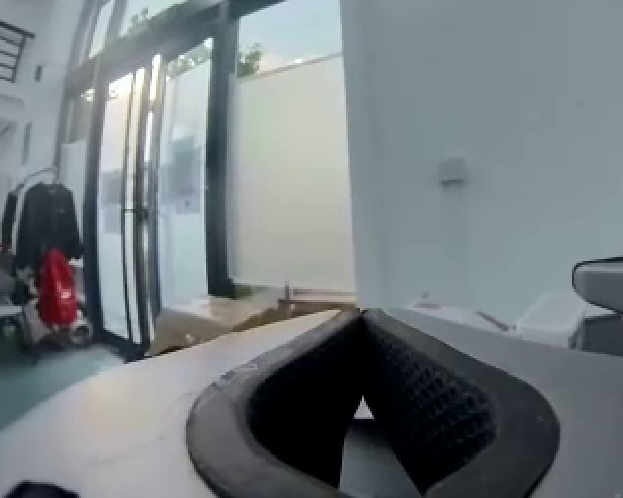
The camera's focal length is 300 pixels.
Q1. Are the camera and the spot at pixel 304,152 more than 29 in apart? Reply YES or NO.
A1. YES

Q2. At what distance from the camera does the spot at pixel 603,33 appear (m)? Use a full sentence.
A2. The z-distance from the camera to the spot at pixel 603,33 is 0.596 m.

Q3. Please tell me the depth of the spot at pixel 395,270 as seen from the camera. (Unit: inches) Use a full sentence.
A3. Relative to the camera, the spot at pixel 395,270 sits at a depth of 42.5 in.

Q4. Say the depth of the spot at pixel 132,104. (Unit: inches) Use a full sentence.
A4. The spot at pixel 132,104 lies at roughly 82.2 in from the camera.

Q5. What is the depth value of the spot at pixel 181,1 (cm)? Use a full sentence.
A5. From the viewpoint of this photo, the spot at pixel 181,1 is 172.7 cm away.

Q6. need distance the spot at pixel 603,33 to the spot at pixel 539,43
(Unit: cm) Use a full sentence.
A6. The Euclidean distance from the spot at pixel 603,33 to the spot at pixel 539,43 measures 26.2 cm.

